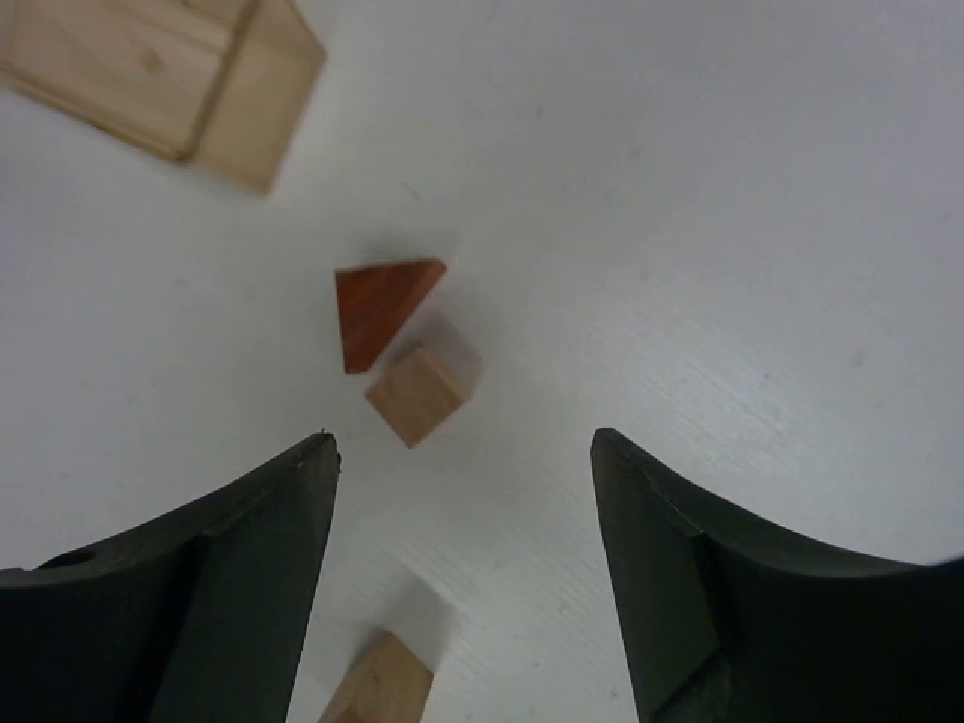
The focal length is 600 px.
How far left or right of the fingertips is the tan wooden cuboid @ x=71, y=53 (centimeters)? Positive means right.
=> -18.6
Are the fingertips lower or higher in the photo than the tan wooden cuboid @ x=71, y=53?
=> lower
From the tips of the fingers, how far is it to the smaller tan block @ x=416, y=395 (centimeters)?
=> 8.9
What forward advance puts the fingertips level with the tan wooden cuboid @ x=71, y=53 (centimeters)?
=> 20.8
